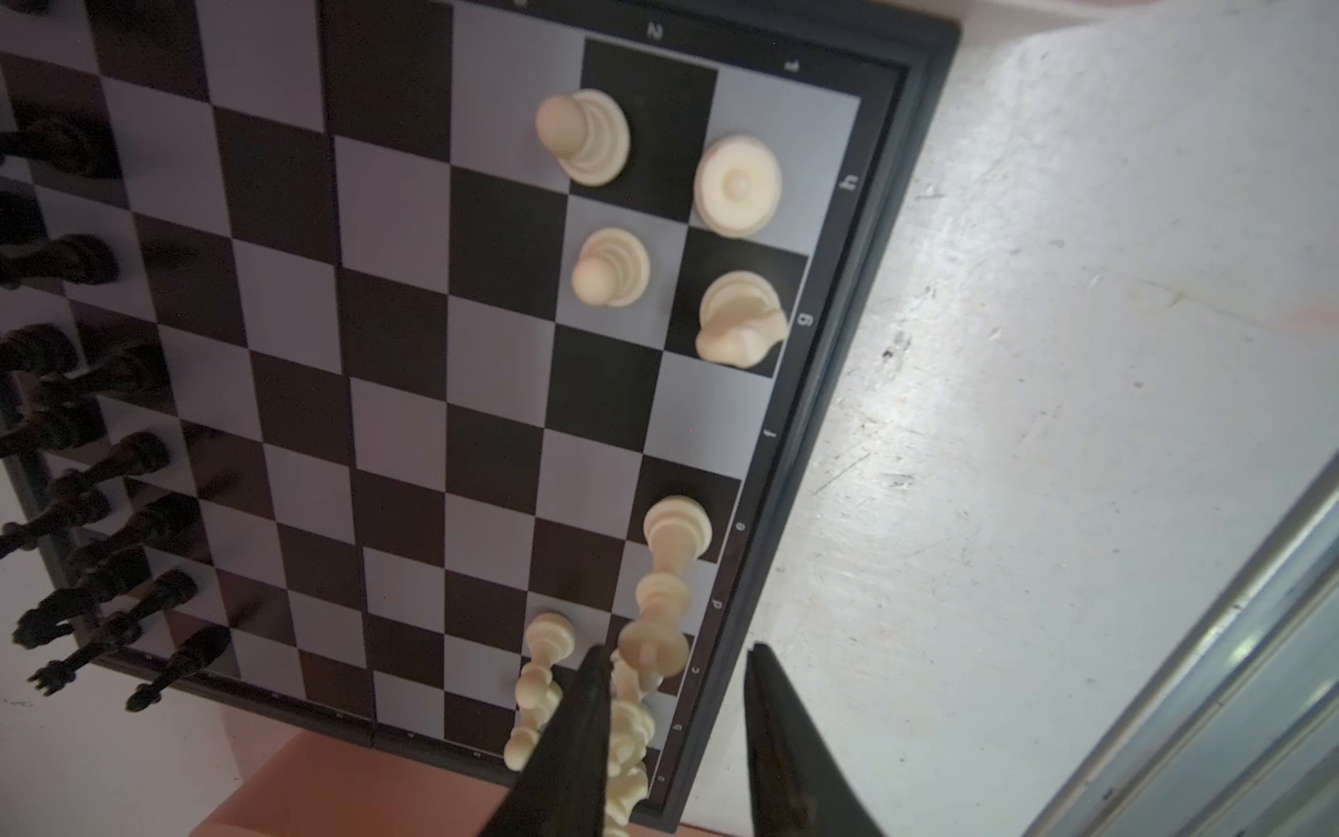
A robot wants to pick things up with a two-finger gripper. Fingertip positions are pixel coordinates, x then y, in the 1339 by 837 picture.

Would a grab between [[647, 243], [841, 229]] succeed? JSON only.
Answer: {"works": false, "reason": "slips"}

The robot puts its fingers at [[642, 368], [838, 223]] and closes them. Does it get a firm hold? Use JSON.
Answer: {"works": false, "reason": "blocked"}

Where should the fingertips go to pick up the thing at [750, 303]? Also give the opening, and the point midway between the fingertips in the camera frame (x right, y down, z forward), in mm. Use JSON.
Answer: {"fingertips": [[740, 254], [748, 370]], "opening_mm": 24, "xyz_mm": [16, -20, 101]}

